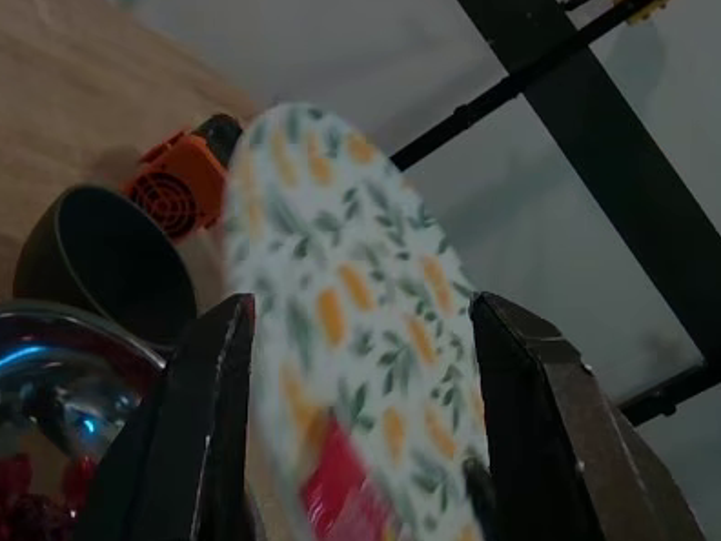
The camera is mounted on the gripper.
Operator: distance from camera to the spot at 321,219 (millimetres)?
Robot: Maybe 214mm.
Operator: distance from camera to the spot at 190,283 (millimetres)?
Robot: Maybe 391mm.
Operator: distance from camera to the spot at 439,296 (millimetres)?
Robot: Maybe 265mm.
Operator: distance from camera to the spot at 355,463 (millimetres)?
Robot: Maybe 166mm.
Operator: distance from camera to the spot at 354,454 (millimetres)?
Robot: Maybe 167mm.
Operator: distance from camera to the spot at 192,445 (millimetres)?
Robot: Maybe 75mm.
